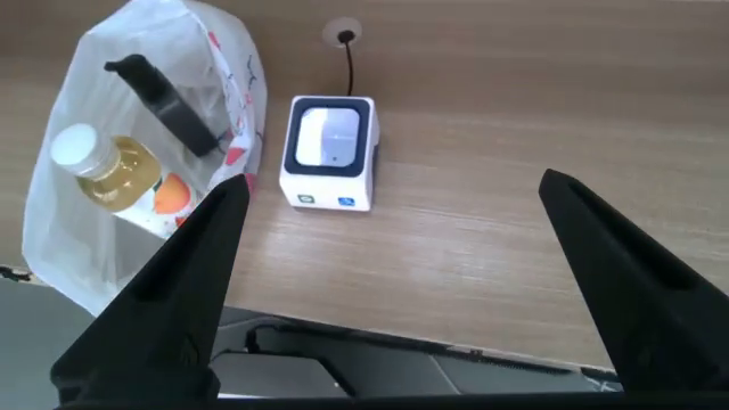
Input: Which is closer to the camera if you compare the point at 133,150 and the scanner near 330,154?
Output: the point at 133,150
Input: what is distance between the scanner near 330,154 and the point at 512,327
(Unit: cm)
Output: About 24.7cm.
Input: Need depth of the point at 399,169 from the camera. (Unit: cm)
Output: Roughly 44.0cm.
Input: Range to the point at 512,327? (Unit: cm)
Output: Approximately 35.8cm.
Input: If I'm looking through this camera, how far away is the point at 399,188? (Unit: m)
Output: It's roughly 0.429m from the lens.
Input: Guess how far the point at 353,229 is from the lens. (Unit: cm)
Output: It's about 41.5cm away.
